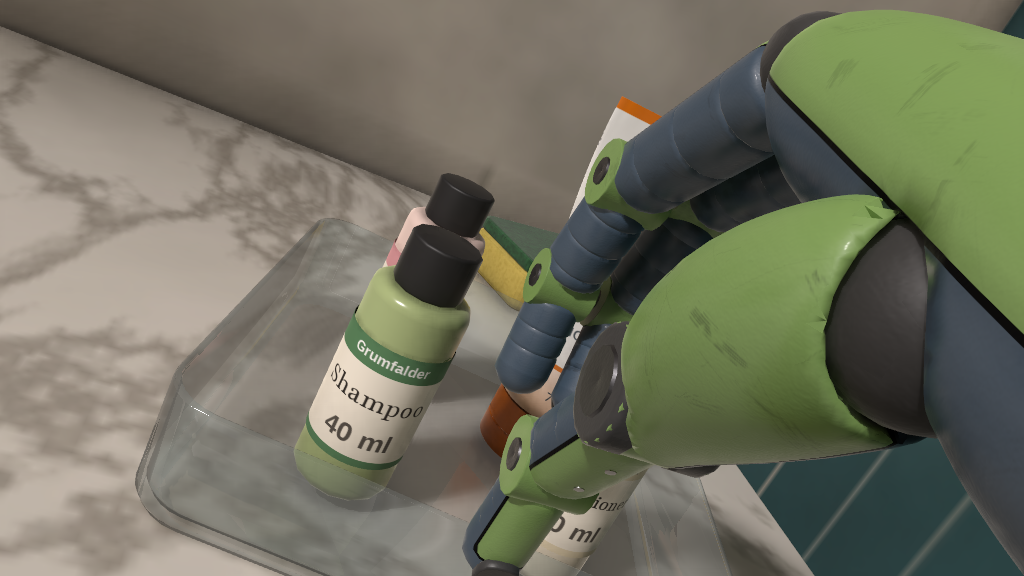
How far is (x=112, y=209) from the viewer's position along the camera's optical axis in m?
0.348

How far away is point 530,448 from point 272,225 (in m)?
0.294

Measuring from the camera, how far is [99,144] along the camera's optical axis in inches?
15.80

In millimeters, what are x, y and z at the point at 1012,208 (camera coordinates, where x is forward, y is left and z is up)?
(66, -41, 7)

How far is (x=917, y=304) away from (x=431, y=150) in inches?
20.66

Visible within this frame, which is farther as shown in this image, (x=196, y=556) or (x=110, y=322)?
(x=110, y=322)

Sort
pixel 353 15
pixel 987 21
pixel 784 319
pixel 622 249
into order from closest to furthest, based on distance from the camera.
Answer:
pixel 784 319 → pixel 622 249 → pixel 353 15 → pixel 987 21

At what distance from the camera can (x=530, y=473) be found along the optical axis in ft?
0.511

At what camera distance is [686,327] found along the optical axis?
0.095m

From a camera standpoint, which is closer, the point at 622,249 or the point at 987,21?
the point at 622,249

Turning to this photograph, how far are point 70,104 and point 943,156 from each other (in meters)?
0.458

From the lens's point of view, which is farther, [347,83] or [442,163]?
[442,163]

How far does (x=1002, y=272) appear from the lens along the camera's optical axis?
6.3 cm

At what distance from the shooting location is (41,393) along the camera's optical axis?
0.232 metres

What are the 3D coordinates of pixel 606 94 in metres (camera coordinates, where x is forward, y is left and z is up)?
(0.587, -0.070, 0.142)

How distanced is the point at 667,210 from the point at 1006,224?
104mm

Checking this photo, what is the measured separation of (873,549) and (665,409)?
0.565m

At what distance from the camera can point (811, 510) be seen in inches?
25.40

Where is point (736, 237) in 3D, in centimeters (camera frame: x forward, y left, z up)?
(9.2, -2.6, 0.6)

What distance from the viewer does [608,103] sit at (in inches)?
23.25

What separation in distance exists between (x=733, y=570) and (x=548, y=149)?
0.356 metres

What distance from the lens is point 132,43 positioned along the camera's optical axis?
50.7 cm

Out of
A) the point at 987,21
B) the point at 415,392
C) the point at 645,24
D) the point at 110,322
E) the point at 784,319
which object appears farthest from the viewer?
the point at 987,21
